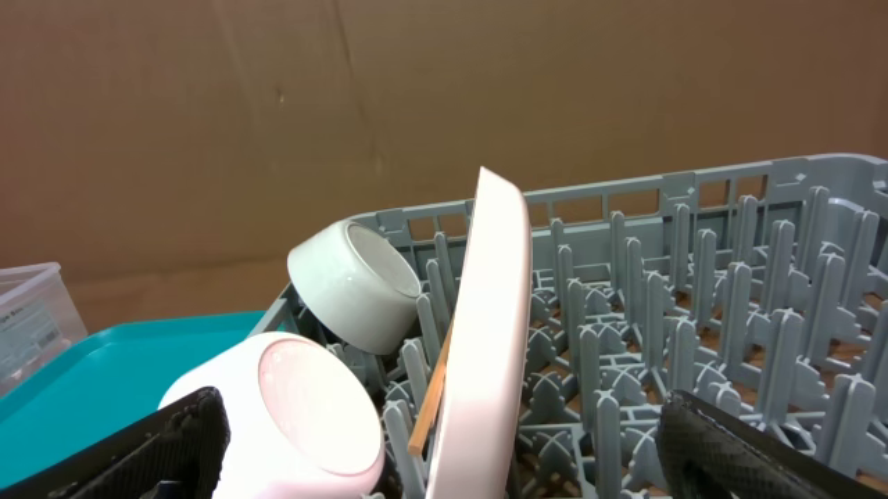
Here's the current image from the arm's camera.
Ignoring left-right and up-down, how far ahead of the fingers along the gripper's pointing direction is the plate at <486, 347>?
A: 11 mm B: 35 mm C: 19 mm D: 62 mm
B

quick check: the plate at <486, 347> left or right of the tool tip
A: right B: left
A

